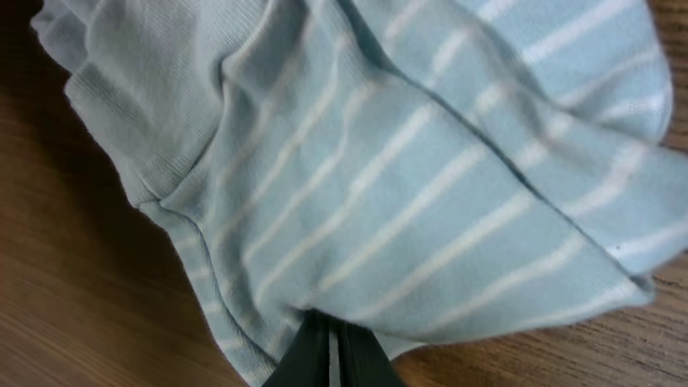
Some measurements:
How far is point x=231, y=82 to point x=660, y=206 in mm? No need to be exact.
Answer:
109mm
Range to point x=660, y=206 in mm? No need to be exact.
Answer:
74mm
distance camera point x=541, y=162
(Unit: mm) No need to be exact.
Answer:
82mm
